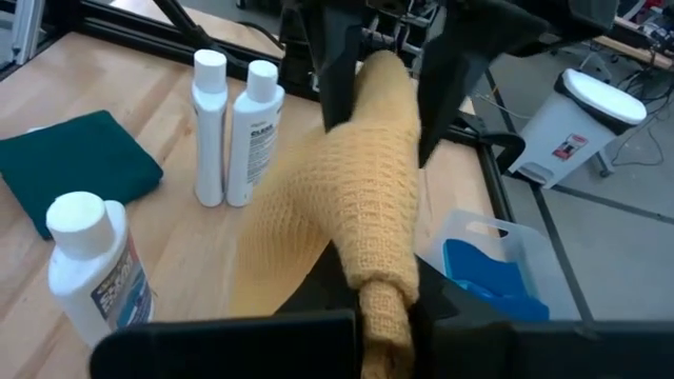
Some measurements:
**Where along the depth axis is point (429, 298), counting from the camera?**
2.6 inches

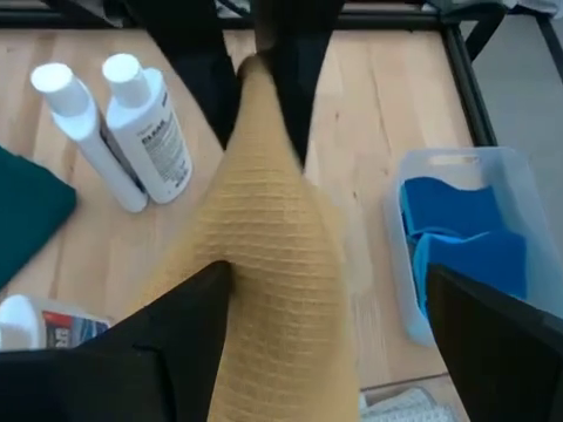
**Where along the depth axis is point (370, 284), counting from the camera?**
16.1 inches

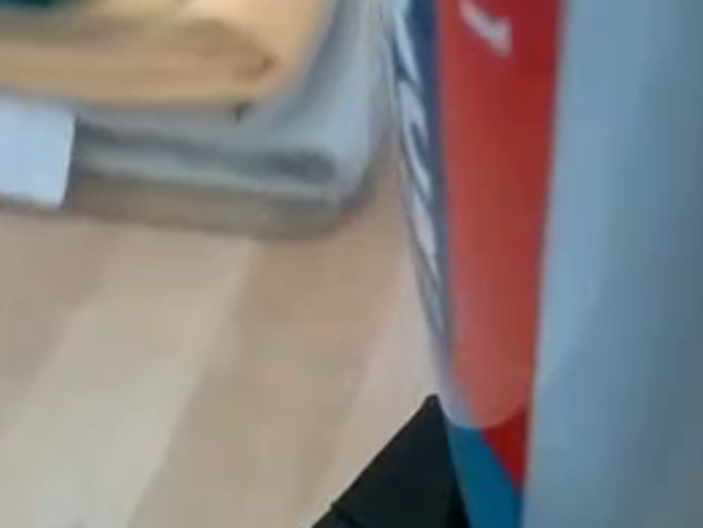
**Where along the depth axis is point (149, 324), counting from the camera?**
11.0 inches

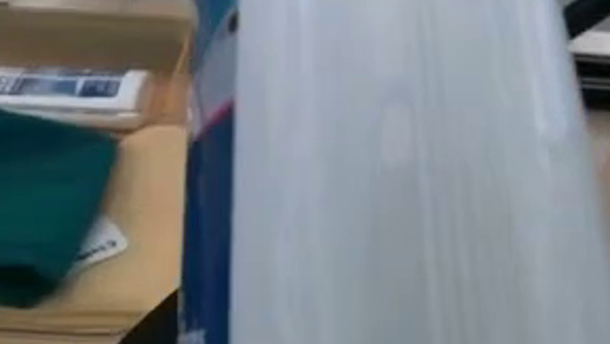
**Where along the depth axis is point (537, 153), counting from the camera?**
2.4 inches

